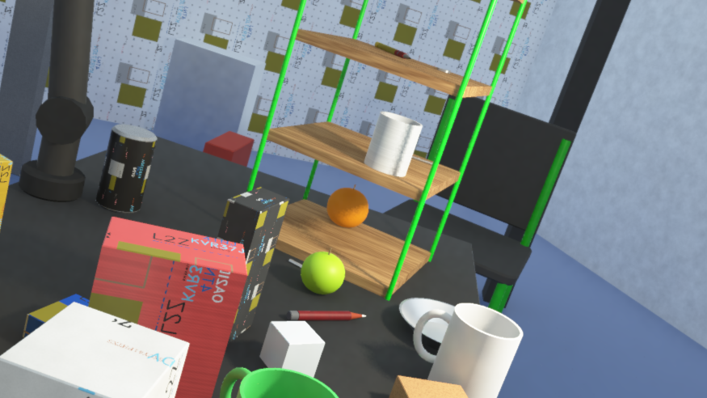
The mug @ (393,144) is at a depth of 104.1 cm.
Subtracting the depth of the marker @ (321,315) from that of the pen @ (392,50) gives 27.3 cm.
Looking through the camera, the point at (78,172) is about 106.1 cm away.
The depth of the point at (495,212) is 229.6 cm.
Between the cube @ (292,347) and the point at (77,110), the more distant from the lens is the point at (77,110).
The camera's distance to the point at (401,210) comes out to 220.7 cm.
